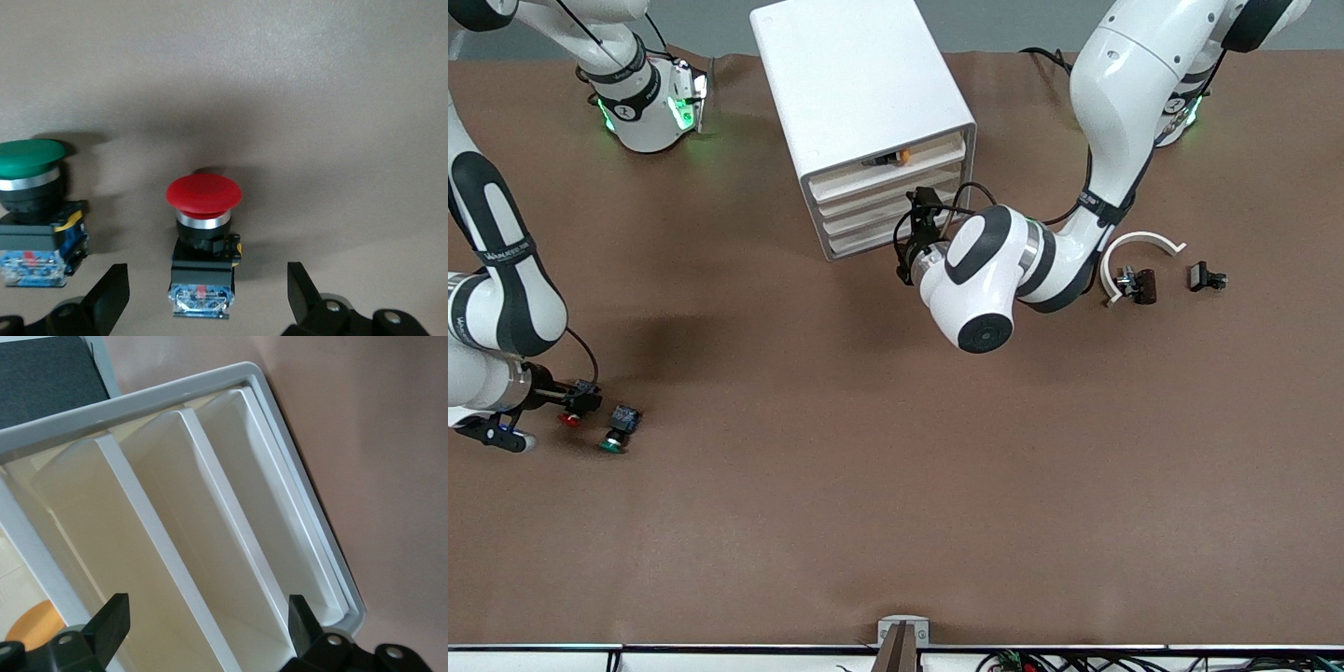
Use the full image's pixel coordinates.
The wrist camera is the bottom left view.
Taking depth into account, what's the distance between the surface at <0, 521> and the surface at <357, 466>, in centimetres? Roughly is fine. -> 24
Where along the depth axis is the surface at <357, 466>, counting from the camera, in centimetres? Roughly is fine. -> 22
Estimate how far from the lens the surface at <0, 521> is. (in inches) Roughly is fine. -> 5
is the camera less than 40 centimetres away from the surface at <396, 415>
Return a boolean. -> true
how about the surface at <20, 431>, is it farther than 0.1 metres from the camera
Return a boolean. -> true
